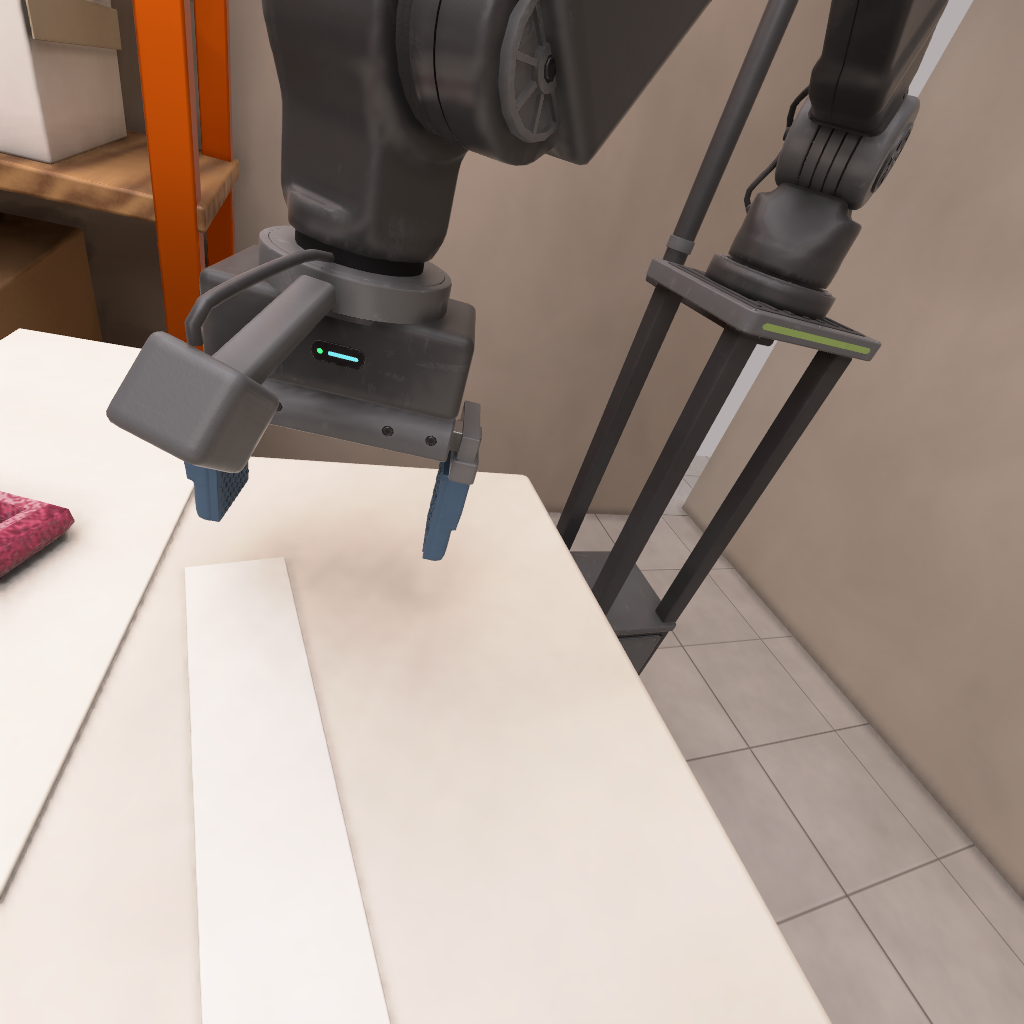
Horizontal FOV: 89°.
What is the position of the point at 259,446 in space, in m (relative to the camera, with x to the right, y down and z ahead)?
(-0.651, -0.169, 1.333)

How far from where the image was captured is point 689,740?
3.906 ft

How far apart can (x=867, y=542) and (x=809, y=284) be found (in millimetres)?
1173

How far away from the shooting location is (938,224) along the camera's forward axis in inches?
50.50

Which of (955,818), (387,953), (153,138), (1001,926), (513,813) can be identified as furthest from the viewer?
(955,818)

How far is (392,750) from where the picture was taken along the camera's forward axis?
0.231m

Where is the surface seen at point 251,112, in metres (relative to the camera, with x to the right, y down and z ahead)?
(-0.471, -0.722, 0.934)

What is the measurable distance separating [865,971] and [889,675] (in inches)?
27.28

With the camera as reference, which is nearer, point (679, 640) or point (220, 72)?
point (220, 72)

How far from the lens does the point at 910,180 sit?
1345 mm

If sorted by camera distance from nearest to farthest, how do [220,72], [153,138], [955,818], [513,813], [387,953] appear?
[387,953]
[513,813]
[153,138]
[220,72]
[955,818]

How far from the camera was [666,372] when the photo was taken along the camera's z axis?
1570 millimetres

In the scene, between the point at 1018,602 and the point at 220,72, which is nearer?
the point at 220,72

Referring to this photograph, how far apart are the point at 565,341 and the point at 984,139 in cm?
105.5

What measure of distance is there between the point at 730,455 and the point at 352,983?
1.927m

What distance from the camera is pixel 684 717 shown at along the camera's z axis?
1.240 m

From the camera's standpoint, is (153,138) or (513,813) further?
(153,138)

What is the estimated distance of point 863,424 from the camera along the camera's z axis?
1435 mm

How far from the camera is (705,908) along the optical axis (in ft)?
0.704

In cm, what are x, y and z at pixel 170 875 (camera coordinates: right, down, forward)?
(-11.6, 12.4, 17.6)

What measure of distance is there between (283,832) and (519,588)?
7.28 inches

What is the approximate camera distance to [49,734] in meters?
0.197

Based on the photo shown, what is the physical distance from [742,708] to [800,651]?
38.7cm
